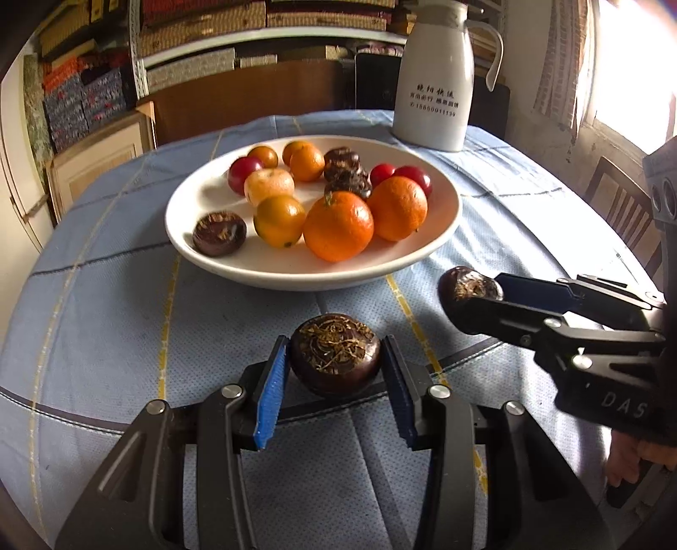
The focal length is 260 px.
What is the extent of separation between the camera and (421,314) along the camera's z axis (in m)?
0.16

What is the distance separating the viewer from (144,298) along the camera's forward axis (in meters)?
0.16

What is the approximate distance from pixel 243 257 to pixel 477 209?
0.24 meters

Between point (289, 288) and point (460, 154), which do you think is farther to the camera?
point (460, 154)

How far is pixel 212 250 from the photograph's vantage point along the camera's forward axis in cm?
16.1

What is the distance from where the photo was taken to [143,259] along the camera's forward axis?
0.621ft

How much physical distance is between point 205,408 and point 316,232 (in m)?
0.11

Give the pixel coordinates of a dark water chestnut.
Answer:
(335, 353)

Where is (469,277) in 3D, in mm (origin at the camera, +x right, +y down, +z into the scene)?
(73, -1, 129)

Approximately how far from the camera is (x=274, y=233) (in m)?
0.16

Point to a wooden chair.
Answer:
(622,212)

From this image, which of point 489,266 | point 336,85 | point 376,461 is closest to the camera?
point 376,461

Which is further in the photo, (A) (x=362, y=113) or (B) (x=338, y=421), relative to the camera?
(A) (x=362, y=113)

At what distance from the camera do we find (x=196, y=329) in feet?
0.48

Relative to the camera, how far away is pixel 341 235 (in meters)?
0.15

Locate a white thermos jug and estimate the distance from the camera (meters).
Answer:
(436, 81), 0.302 meters

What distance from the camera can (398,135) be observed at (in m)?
0.41

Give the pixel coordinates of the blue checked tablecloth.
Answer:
[105,305]

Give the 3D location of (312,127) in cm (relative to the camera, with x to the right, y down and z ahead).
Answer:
(-4.4, -28.8, 43.9)

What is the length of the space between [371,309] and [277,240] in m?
0.07

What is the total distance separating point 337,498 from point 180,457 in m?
0.07

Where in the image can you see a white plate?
(202, 254)
